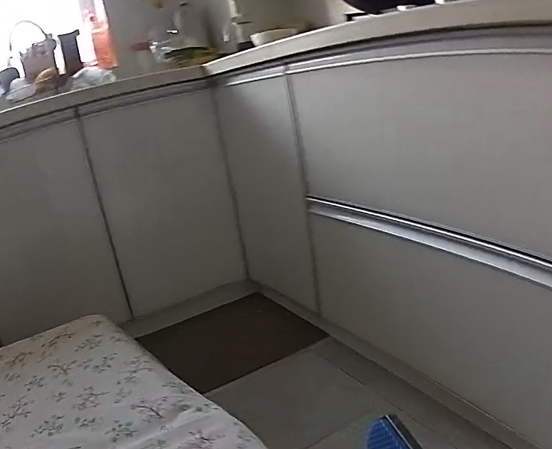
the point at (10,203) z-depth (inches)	41.2
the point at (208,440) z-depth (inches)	18.8
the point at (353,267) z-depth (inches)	39.8
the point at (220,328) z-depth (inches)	53.5
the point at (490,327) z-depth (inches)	27.9
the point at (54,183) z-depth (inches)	43.6
